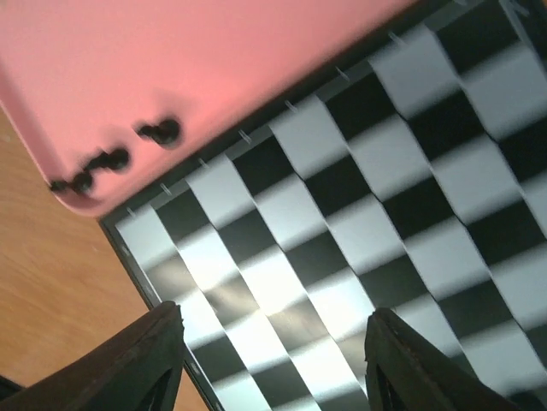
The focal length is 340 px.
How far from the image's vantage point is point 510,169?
167mm

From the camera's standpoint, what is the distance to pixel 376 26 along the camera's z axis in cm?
17.3

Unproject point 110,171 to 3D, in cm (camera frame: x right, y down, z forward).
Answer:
(-11.7, -2.4, 23.8)

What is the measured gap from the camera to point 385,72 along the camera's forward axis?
0.174 m

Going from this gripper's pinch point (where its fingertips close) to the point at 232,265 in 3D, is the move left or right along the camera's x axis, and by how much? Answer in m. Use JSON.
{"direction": "left", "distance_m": 0.027}

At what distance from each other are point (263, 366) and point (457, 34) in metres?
0.221

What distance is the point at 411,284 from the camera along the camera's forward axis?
0.187 m

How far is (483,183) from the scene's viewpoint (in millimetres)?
171

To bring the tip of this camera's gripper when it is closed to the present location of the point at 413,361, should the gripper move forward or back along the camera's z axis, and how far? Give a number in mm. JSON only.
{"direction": "back", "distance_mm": 30}

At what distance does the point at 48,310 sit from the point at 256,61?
0.261 m

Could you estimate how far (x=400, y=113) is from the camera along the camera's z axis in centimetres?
17.5

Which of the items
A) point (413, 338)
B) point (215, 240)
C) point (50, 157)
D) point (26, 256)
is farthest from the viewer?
point (26, 256)

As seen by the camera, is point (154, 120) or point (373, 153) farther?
point (154, 120)

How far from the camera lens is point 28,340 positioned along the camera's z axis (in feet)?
0.945

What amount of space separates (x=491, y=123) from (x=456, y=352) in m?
0.125

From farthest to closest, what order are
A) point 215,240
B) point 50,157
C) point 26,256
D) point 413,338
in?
point 26,256 → point 50,157 → point 215,240 → point 413,338

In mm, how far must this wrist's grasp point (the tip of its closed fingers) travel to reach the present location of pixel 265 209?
110

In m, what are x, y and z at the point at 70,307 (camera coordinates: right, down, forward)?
(-0.166, 0.084, 0.271)

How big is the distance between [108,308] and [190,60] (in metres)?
0.196

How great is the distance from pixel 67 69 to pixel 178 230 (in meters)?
0.140

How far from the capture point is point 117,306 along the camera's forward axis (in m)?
0.259

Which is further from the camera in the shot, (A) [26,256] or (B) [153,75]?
(A) [26,256]

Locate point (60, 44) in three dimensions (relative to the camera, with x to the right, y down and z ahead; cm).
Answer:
(-15.0, -11.2, 23.2)

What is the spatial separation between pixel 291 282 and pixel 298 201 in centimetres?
5.0

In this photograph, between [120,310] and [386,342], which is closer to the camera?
[386,342]

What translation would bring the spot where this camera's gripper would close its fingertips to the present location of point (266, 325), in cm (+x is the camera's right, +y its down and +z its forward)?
(-0.6, 4.3, 11.8)

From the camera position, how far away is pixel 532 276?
0.172m
